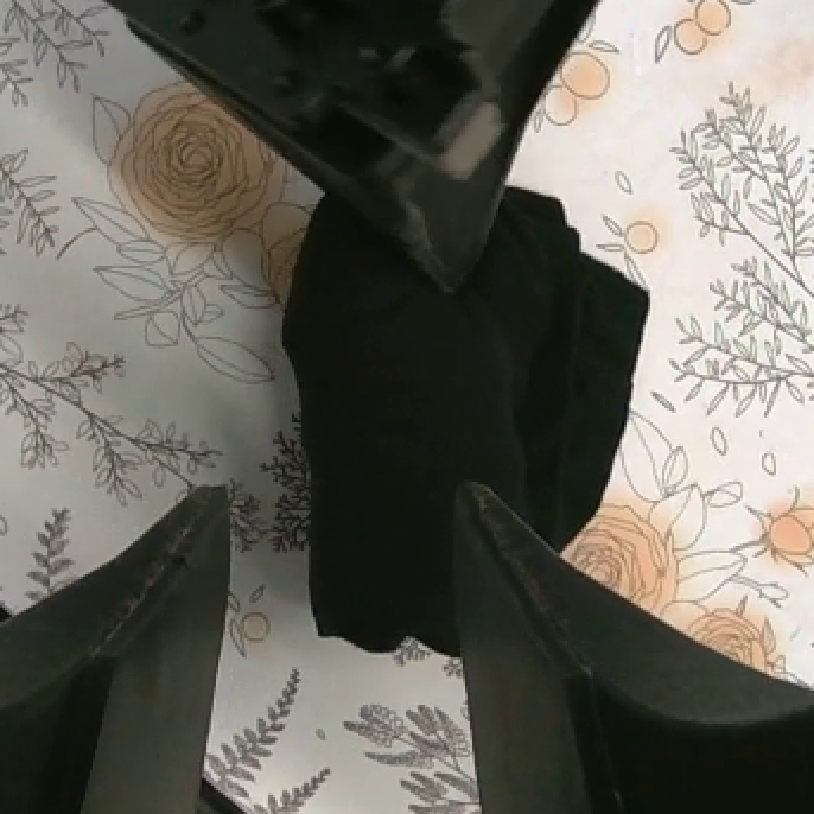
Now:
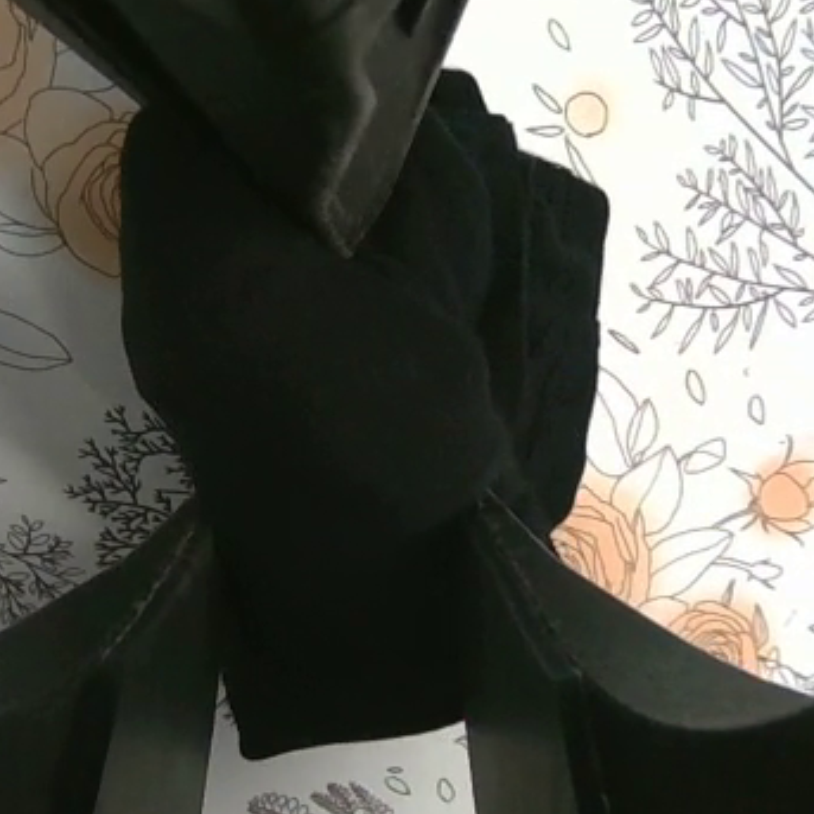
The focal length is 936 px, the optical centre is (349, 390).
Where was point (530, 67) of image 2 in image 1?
[601, 203]
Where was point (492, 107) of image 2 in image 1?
[569, 223]
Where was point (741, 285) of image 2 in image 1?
[758, 368]
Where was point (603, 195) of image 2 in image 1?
[645, 292]
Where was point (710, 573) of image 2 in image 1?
[727, 587]
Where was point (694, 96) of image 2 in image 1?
[724, 228]
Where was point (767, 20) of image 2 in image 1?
[784, 177]
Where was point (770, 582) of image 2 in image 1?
[778, 602]
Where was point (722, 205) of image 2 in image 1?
[744, 307]
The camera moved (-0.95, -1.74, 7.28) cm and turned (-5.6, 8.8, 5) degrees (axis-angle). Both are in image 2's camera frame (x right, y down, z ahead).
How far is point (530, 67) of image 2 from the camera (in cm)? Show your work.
Same point in image 1: (601, 203)
Lens distortion: small
With the camera's turn undone = (601, 203) rotated by (5.6, -8.8, -5) degrees = (435, 97)
Disparity in x = 435 - 530 = -95 px
Pixels from centre = 435 - 349 = 86 px
Depth = (focal length * move right - pixels from centre * move ahead) / disparity = (936 * (-0.95) - 86 * 7.28) / (-95) = (-889.2 - 626.08) / (-95) = -1515.28 / (-95) = 16.0 cm
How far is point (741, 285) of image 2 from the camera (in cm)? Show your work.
Same point in image 1: (758, 368)
Lens distortion: small
With the camera's turn undone = (758, 368) rotated by (5.6, -8.8, -5) degrees = (592, 251)
Disparity in x = 592 - 741 = -149 px
Pixels from centre = 592 - 349 = 243 px
Depth = (focal length * move right - pixels from centre * move ahead) / disparity = (936 * (-0.95) - 243 * 7.28) / (-149) = (-889.2 - 1769.04) / (-149) = -2658.24 / (-149) = 17.8 cm
